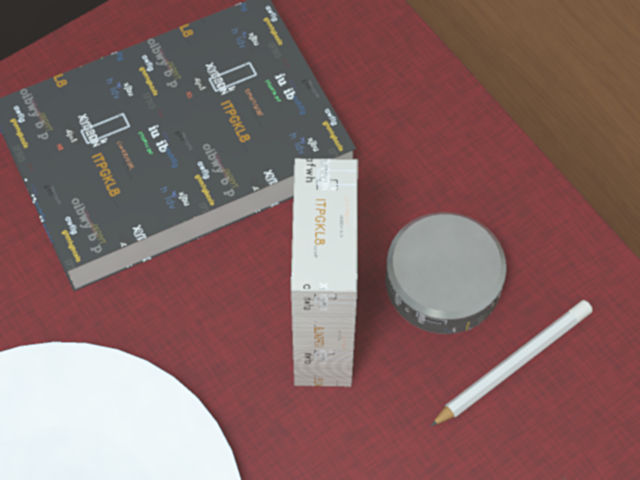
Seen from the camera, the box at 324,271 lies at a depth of 36 inches.
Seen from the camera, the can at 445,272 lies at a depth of 42 inches.
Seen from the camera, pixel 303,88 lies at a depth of 44 inches.
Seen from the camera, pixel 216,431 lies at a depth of 40 inches.
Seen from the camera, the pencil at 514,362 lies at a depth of 41 inches.
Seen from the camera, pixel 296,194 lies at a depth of 37 inches.
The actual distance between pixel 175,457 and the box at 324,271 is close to 8 inches.
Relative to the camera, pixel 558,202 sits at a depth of 44 inches.
